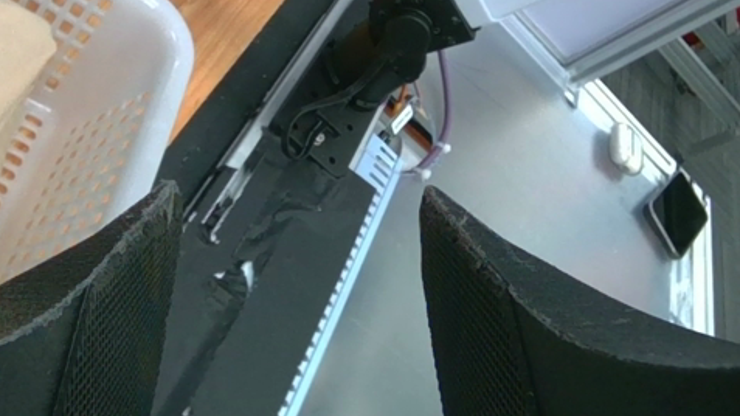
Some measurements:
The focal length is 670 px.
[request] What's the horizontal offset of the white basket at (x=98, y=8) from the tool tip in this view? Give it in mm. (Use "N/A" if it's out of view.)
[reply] The TCP must translate sideways to align with the white basket at (x=98, y=8), by 112mm to the left.
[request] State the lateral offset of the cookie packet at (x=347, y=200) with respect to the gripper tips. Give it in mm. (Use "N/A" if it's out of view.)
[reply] N/A
